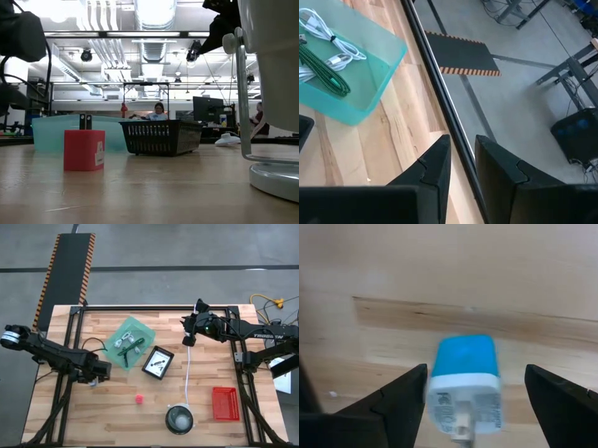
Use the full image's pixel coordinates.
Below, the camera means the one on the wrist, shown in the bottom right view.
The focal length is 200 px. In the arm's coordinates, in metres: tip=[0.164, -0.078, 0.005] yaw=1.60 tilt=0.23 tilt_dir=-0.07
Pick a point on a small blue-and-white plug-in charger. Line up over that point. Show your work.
Small blue-and-white plug-in charger: at (464, 386)
Where the gripper would land: (477, 373)
Error right in the picture ≈ -0.007 m
Error up in the picture ≈ 0.016 m (as if seen from straight overhead; perspective puts the point's pixel below the landing spot)
Picture right, in the arm's axes = (cos(yaw), sin(yaw)) = (cos(1.60), sin(1.60)) = (-0.029, 1.000)
Picture up, in the arm's axes = (-sin(yaw), cos(yaw)) = (-1.000, -0.029)
Move = error right · picture right + error up · picture up = -0.007 · (-0.029, 1.000) + 0.016 · (-1.000, -0.029) = (-0.016, -0.007) m
Goal = tip + move = (0.164, -0.078) + (-0.016, -0.007) = (0.148, -0.085) m
Length of the move = √((-0.016)² + (-0.007)²) = 0.017 m
Lined up to begin with (within 0.02 m)? 0.017 < 0.02, so yes
